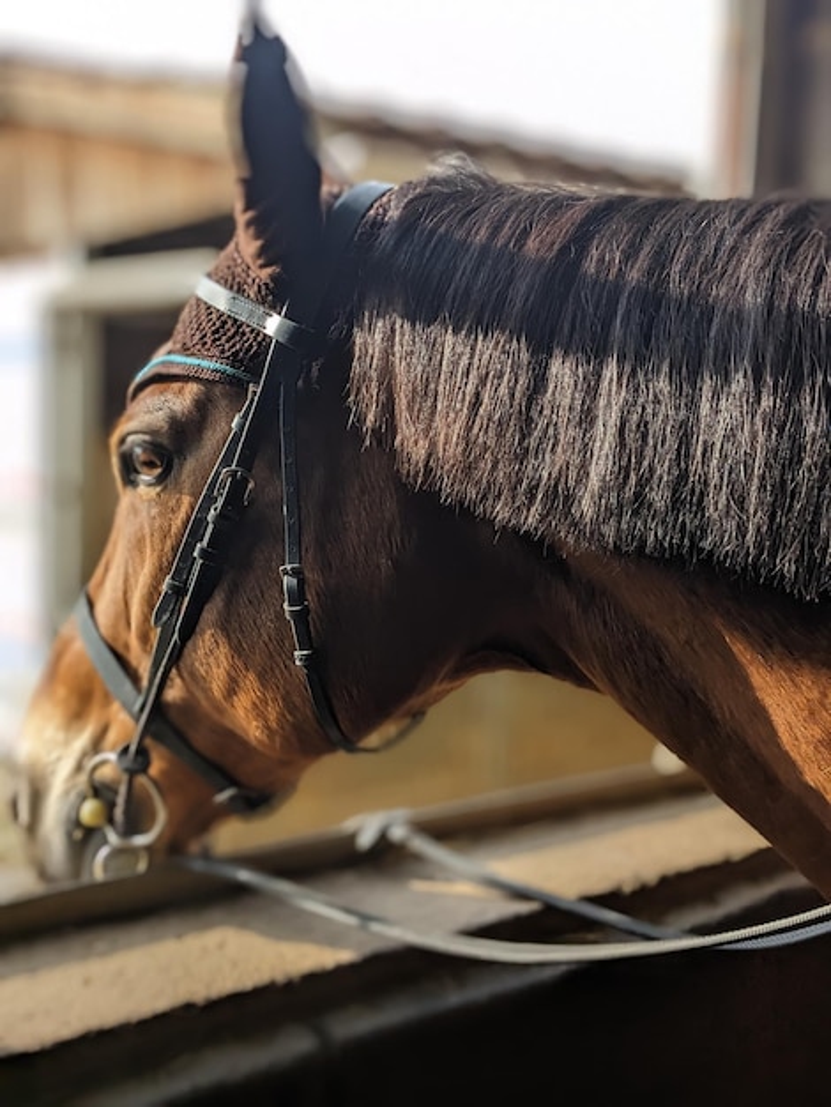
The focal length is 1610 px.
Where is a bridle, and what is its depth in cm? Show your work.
Position in the image: (213, 552)
Edge pixels: (133, 865), (356, 186)
Size in pixels = √((356 - 133)² + (865 - 186)²) = 715 px
Real size ≈ 55.0 cm
Depth = focal length × real size / size in pixels = 1610 × 55.0 / 715 = 123.8 cm
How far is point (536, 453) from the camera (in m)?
1.110
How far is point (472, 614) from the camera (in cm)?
121.4
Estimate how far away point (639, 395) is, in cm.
108.7
